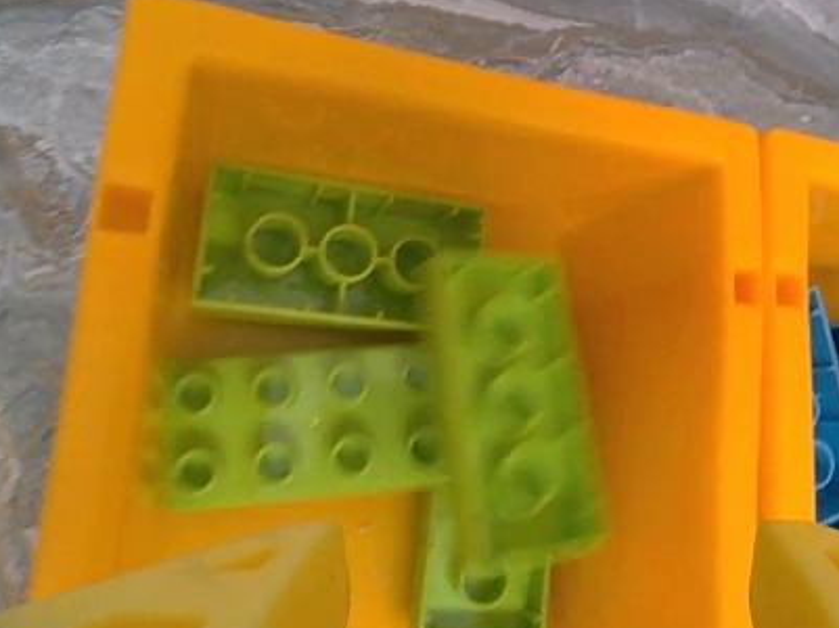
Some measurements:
the lime green lego at (298, 248) offset from gripper (L/R) - 5.5 centimetres left
sideways offset of the green brick at (314, 423) from fingertips - 5.1 centimetres left
